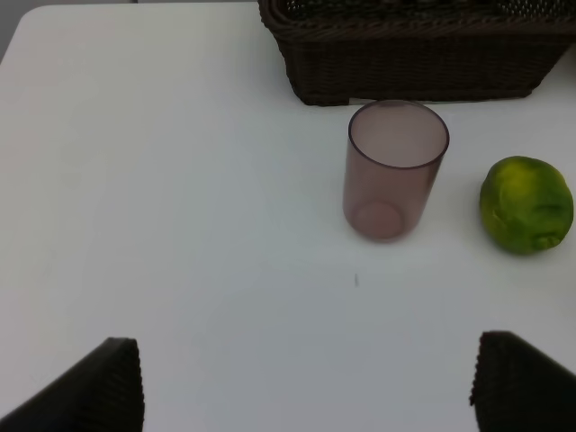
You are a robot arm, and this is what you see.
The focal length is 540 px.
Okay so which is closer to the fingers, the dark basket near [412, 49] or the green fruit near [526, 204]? green fruit
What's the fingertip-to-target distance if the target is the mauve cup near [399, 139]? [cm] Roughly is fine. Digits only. 29
